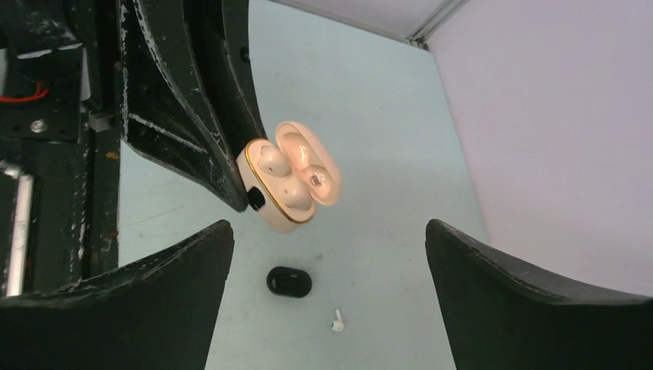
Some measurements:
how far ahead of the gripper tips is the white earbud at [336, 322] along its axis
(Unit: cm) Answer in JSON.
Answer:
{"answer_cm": 7.3}
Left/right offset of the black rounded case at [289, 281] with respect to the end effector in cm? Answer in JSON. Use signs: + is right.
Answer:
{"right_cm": -5.3}
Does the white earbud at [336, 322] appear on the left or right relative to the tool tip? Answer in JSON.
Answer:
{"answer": "right"}
